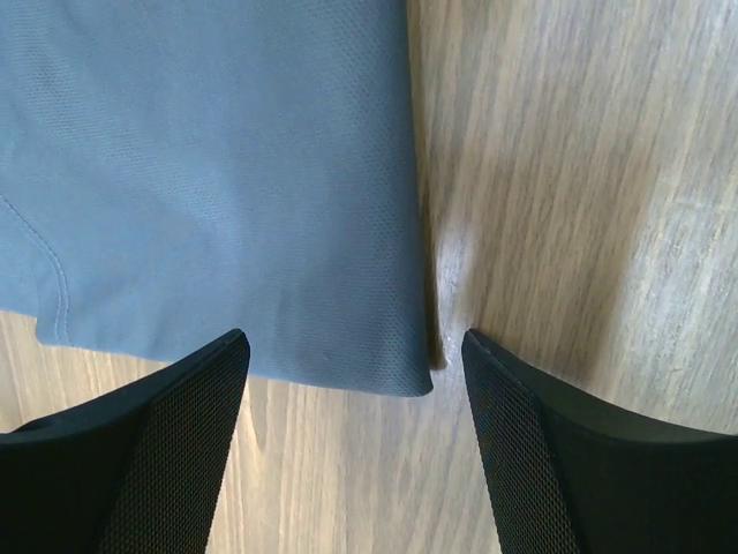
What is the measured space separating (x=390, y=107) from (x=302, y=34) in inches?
1.40

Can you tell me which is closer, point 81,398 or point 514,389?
point 514,389

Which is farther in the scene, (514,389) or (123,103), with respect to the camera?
(123,103)

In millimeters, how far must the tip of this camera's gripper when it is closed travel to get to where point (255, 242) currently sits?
55

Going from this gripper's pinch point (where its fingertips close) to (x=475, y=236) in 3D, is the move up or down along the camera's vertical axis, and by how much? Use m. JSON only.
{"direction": "up", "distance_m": 0.033}

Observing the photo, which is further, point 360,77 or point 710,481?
point 360,77

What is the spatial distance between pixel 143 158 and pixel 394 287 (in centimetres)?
11.6

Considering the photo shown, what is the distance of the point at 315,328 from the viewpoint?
6.63 inches

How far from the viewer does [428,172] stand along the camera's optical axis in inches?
5.62

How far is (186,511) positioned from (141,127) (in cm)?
14.3

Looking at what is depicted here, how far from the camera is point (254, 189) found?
0.534ft

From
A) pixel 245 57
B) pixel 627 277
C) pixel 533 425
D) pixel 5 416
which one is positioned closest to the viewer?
pixel 533 425

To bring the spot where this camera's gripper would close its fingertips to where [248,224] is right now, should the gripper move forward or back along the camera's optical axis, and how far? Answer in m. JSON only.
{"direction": "forward", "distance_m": 0.020}

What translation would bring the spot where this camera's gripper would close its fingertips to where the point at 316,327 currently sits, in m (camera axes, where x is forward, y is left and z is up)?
(0.019, 0.014, 0.002)

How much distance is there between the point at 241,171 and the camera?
0.163 metres

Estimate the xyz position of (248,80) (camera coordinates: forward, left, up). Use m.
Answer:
(0.151, 0.042, 0.068)

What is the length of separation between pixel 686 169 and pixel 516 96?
0.048 m

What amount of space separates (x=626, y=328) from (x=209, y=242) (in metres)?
0.152

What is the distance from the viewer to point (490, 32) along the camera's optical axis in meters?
0.123

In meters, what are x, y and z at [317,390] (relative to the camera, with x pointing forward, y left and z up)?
(0.191, 0.023, -0.046)

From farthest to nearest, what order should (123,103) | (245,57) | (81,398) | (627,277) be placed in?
(81,398) → (123,103) → (245,57) → (627,277)

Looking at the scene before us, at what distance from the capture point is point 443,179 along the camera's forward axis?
14.1 centimetres

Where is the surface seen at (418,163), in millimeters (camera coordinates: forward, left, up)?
(143, -15, 38)

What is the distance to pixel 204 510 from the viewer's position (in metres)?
0.112

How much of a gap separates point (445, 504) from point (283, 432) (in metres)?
0.078

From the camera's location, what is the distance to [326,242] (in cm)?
15.6

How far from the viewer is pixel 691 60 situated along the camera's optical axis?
10.8 centimetres
